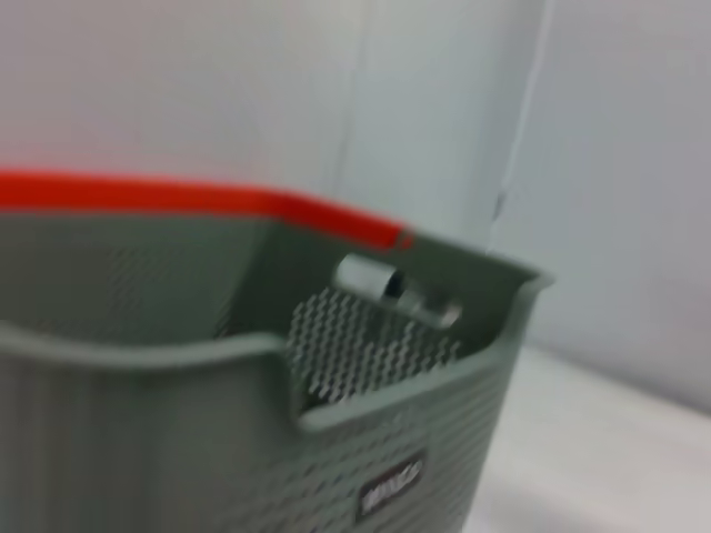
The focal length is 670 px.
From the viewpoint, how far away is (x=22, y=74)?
392 mm

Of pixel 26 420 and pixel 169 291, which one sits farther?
pixel 169 291

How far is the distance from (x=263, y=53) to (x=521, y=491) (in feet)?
1.310

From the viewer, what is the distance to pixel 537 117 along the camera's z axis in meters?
0.936

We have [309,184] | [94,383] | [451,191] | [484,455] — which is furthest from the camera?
[451,191]

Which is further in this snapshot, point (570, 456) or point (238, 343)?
point (570, 456)

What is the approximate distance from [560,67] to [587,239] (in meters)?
0.234

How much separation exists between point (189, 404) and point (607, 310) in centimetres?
82.1

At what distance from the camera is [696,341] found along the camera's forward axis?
0.866 metres

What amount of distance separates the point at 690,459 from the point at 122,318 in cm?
56.7

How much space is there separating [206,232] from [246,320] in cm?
8.9

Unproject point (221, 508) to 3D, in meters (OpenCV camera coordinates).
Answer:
(-0.042, 0.078, 0.223)

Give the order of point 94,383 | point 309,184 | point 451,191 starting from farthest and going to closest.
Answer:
point 451,191 → point 309,184 → point 94,383

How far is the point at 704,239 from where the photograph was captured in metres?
0.850

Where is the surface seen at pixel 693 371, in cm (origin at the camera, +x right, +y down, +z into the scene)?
(44.0, 12.9, 87.1)

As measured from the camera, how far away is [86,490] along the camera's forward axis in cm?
19.2

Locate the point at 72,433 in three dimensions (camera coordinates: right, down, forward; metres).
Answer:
(-0.075, 0.045, 0.186)

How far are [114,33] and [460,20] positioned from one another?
43.8cm

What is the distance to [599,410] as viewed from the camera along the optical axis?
2.526ft

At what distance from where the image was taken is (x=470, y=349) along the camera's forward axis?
480 millimetres

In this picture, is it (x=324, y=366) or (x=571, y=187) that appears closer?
(x=324, y=366)

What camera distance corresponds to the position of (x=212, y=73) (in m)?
0.491

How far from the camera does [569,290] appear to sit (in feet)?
3.075
